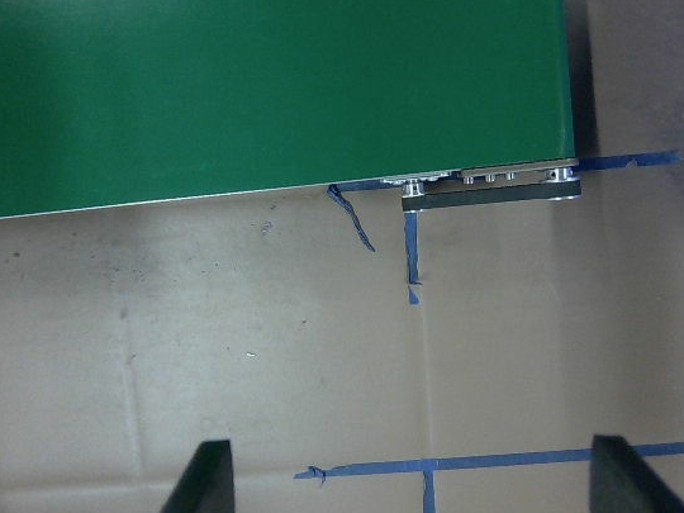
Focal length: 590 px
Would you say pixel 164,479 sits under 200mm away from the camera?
no
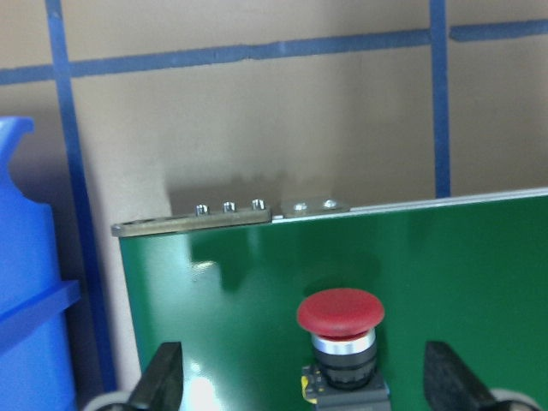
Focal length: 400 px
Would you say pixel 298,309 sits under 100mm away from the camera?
no
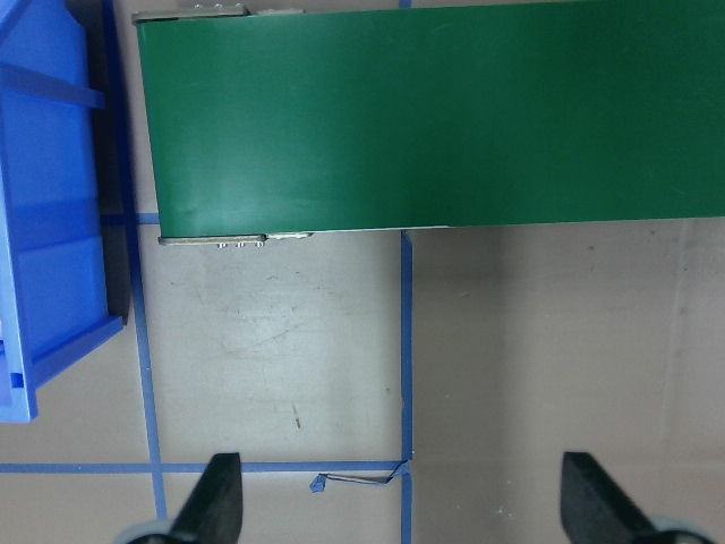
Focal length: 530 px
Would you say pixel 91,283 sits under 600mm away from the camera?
yes
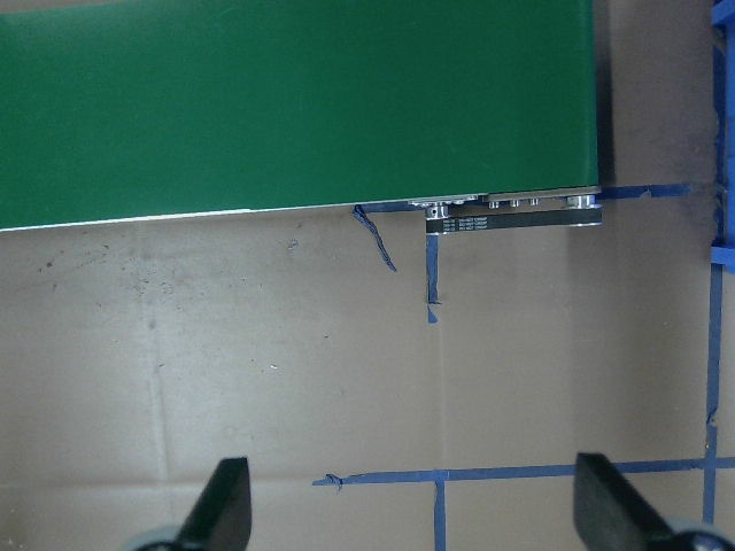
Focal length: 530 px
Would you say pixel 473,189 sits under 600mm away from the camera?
yes
